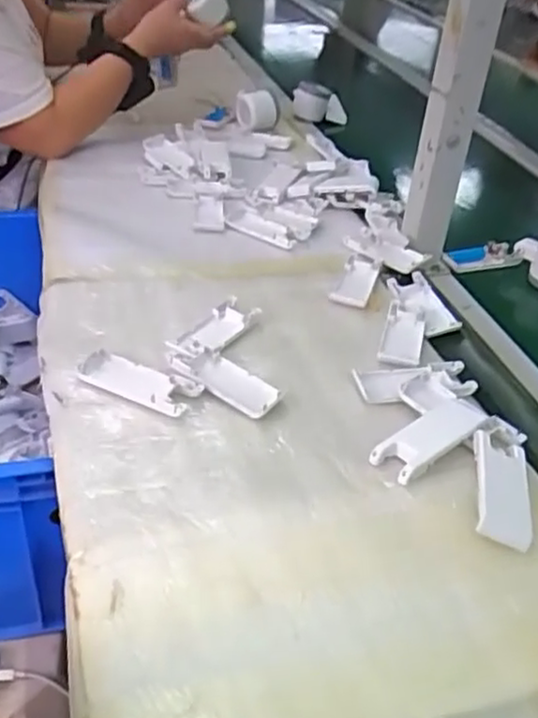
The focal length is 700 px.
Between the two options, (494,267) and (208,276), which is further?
(494,267)

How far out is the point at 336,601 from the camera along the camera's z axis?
1.431 ft

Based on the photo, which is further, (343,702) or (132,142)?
(132,142)

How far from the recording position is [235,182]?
3.078ft

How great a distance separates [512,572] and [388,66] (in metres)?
2.266

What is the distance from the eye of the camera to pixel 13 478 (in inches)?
22.18

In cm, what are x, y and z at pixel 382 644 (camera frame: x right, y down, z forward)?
(6.8, 17.0, 41.4)

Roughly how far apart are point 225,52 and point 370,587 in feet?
4.189

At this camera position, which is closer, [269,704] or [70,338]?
[269,704]

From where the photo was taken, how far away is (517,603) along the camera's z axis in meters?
0.440

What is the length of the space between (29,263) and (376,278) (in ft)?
1.609

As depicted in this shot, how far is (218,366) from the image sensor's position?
613mm

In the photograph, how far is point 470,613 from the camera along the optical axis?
1.416 feet

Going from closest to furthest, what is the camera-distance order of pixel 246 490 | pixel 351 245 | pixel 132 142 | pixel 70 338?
pixel 246 490
pixel 70 338
pixel 351 245
pixel 132 142

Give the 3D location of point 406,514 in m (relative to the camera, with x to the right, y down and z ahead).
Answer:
(0.098, 0.110, 0.496)

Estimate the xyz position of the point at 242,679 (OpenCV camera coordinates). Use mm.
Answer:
(-15, 181, 391)

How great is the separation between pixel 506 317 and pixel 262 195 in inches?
13.59

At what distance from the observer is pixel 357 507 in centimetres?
50.1

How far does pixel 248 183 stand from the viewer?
0.941m

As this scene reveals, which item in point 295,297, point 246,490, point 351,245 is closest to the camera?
point 246,490

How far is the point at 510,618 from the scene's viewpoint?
1.415 ft

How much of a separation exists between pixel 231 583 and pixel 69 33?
1.069 meters

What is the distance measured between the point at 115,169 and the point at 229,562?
65.9 centimetres
